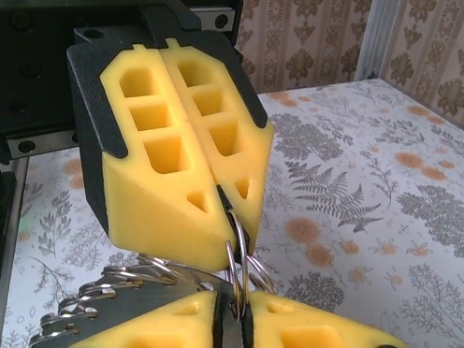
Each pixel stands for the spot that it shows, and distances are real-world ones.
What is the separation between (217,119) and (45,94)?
0.209ft

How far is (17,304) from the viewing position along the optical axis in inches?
13.80

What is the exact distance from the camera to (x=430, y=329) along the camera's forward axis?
343 millimetres

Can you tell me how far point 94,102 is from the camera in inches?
3.69

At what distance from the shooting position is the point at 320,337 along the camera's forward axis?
72mm

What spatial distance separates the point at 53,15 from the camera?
10.7cm

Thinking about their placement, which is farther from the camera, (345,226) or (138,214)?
(345,226)

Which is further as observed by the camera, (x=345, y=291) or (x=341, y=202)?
(x=341, y=202)

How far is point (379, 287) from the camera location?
0.377 metres

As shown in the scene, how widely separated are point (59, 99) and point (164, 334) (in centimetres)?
9.4

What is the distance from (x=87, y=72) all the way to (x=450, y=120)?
0.744m

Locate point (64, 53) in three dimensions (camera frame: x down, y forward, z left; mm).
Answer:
(-39, 116, 54)

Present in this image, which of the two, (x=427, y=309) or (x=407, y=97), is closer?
(x=427, y=309)

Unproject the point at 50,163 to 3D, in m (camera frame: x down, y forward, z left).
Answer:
(-0.016, 0.531, 0.266)

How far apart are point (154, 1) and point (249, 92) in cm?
4.7

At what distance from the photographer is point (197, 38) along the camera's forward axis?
0.117m

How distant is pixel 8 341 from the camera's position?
0.321 metres
